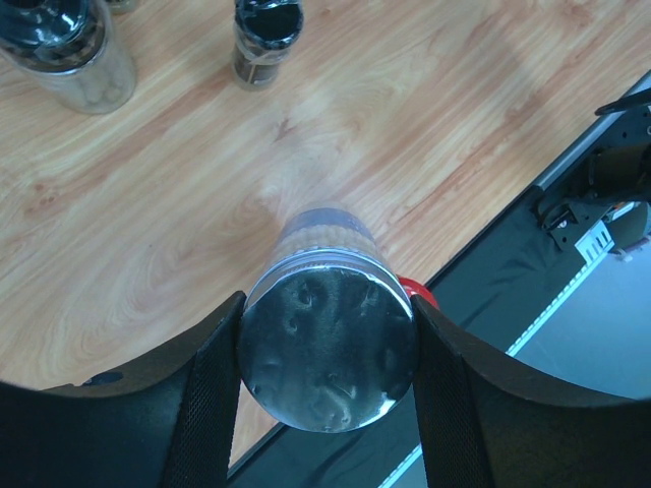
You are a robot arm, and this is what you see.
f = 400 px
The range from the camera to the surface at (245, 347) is 0.117 meters.
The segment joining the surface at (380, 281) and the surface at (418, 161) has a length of 0.299 meters.
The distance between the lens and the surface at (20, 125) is 0.290 meters.
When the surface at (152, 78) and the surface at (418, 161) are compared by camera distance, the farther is the surface at (418, 161).
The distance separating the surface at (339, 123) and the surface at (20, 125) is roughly 0.249 meters.
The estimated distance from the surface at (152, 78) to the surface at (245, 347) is 0.281 meters.
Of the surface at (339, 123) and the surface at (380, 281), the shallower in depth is the surface at (380, 281).
